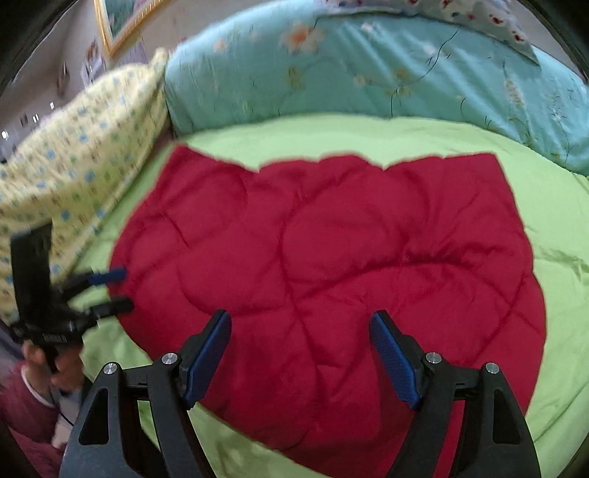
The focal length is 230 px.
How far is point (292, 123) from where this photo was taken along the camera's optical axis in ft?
1.70

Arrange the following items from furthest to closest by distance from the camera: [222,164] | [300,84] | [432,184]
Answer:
[300,84], [222,164], [432,184]

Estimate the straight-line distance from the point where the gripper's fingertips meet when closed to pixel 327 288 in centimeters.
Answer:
3.3

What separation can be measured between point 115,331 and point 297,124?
1.986ft

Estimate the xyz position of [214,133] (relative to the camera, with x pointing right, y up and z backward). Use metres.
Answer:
(-0.275, 0.389, -0.634)

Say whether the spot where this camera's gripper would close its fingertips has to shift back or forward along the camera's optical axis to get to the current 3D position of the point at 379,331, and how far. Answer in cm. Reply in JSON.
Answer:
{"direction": "back", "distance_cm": 2.8}

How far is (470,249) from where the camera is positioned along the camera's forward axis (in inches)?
5.46

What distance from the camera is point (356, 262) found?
15.7 cm

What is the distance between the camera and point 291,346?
13.1 centimetres

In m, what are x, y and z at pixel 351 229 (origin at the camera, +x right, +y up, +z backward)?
(0.041, 0.018, -0.172)

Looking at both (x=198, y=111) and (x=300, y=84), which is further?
(x=198, y=111)

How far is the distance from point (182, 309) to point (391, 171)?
0.740ft

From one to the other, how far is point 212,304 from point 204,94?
696 mm

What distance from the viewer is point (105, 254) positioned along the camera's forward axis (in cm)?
41.7

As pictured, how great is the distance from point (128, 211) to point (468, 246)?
0.74 m

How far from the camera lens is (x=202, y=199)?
23.4cm

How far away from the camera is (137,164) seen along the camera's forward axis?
0.56 m

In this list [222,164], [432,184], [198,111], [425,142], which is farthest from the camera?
[198,111]

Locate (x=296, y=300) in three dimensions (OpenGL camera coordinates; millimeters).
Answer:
(-2, -34, -153)

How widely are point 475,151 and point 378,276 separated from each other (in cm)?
42.1

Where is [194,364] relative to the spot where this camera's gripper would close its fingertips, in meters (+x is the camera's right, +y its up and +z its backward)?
(-0.040, -0.006, 0.059)

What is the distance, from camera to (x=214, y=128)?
0.64 meters

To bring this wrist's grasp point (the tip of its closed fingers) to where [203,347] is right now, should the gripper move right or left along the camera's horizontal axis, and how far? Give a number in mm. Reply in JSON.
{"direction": "left", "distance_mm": 40}

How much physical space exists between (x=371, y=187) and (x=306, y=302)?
11.9cm

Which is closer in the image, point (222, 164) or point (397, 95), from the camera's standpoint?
point (222, 164)

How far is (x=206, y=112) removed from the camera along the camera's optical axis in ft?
1.95

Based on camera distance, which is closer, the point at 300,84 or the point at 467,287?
the point at 467,287
